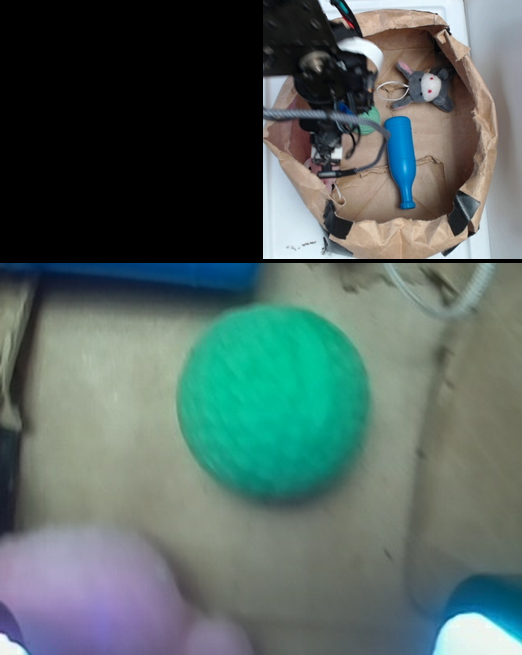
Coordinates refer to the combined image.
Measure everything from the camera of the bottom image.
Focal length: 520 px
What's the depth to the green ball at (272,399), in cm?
I'd say 10.4 cm.

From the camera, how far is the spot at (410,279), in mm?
Maybe 136 mm.

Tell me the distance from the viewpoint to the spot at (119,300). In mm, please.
Maybe 133 mm.

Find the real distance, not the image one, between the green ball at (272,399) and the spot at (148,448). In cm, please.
4.3 cm or so.

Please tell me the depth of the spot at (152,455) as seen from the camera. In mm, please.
131 mm or so.

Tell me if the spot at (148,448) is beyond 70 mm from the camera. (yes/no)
yes

